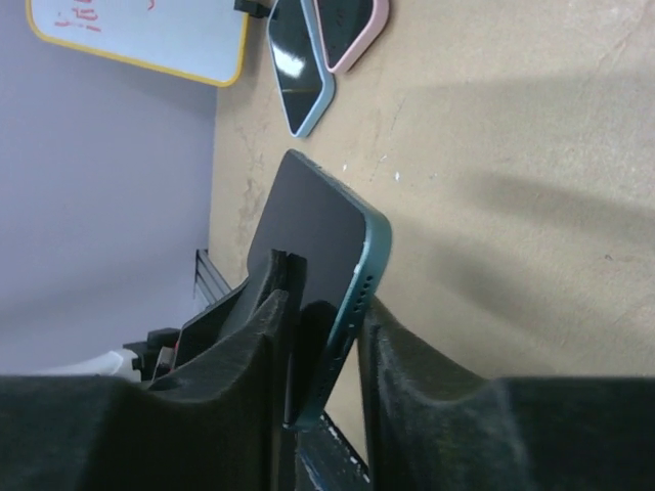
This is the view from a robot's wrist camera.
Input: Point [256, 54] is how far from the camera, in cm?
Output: 54.1
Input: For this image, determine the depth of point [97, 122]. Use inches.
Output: 26.4
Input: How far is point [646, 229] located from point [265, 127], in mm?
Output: 426
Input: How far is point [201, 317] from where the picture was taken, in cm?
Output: 20.7
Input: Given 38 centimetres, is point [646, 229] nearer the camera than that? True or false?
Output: true
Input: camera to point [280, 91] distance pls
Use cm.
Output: 45.0
